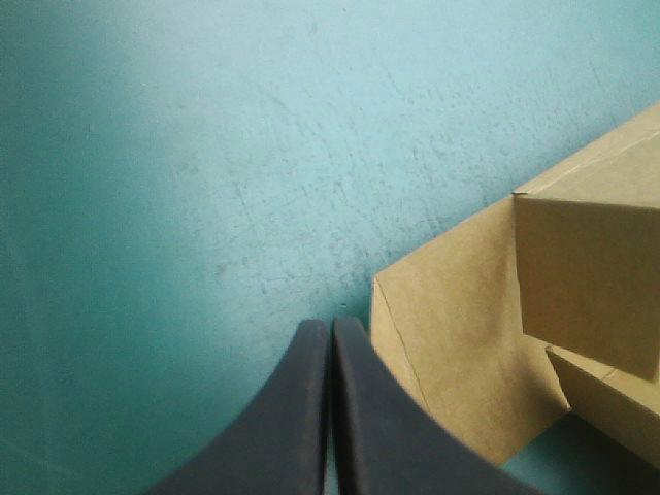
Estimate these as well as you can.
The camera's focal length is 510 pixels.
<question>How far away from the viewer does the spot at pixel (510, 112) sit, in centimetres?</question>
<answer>around 43.4 cm</answer>
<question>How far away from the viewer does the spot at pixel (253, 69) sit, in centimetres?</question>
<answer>around 40.6 cm</answer>
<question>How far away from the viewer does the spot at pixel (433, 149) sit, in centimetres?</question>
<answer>around 41.2 cm</answer>
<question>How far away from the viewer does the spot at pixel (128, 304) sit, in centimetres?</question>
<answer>around 34.1 cm</answer>
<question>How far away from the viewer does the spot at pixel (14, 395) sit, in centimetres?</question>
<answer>around 31.5 cm</answer>
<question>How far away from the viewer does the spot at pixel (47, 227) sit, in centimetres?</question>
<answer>around 34.6 cm</answer>
